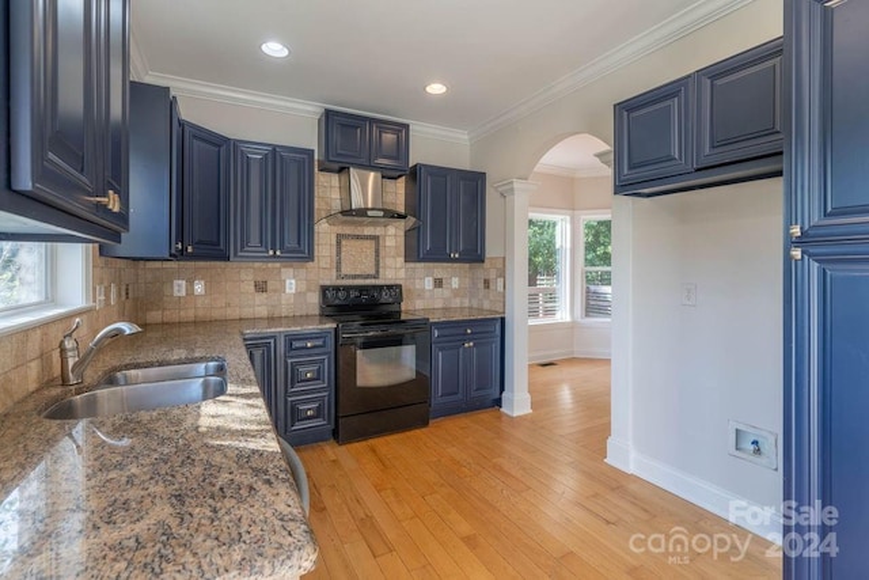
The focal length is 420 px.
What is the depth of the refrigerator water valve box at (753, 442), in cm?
211.3
